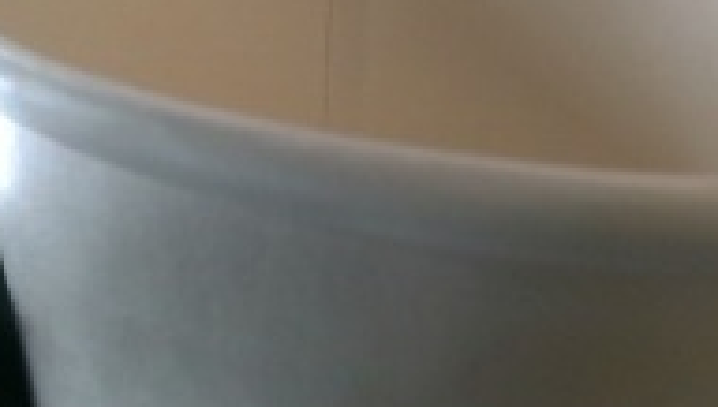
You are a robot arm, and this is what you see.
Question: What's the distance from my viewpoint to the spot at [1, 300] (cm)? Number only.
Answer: 7.2

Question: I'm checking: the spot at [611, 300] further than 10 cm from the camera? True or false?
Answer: false

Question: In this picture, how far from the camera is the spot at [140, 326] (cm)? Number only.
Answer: 5.2

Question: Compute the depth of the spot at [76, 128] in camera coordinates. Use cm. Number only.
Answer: 4.5

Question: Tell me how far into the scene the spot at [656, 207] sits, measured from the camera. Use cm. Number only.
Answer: 4.0

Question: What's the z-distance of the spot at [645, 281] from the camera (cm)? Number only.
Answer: 4.2

